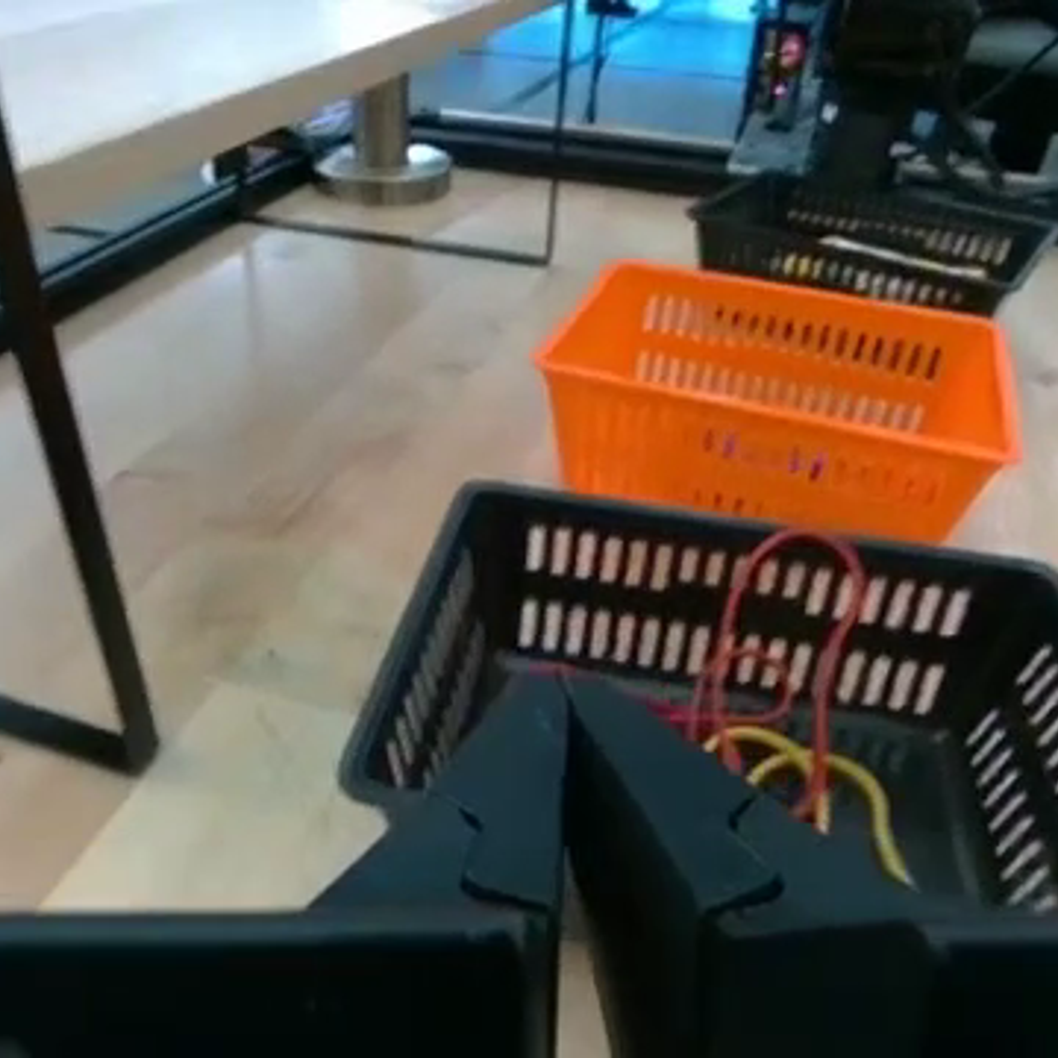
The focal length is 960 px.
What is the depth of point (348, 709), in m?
0.27
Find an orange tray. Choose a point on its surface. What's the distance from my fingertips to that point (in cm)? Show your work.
Where the fingertips would meet: pixel (554, 704), depth ~ 11.0 cm
Orange tray: pixel (853, 436), depth ~ 29.2 cm
Ahead = object depth - fingertip depth = 29.2 - 11.0 = 18.2 cm
Right of the fingertips ~ 10.9 cm
Down from the fingertips ~ -5.0 cm
Total distance = sqrt(ahead**2 + right**2 + down**2) = sqrt(18.2**2 + 10.9**2 + (-5.0)**2) = 21.8 cm
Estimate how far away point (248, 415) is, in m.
0.41
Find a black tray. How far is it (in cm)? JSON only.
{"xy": [977, 706], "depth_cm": 25.1}
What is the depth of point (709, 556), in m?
0.26
